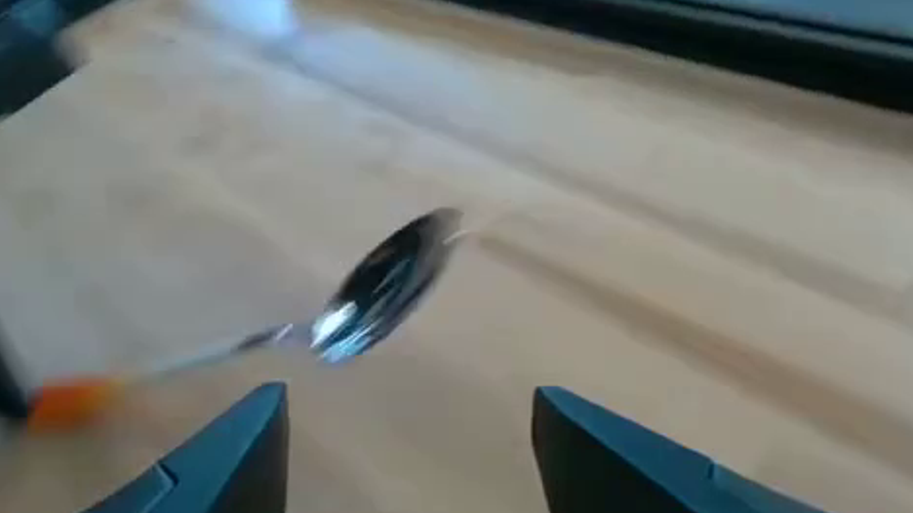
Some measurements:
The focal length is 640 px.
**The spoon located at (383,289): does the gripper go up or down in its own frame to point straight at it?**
down

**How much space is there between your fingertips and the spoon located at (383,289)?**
12.5 cm

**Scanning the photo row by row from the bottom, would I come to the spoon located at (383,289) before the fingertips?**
no

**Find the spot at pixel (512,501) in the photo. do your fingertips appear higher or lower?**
higher

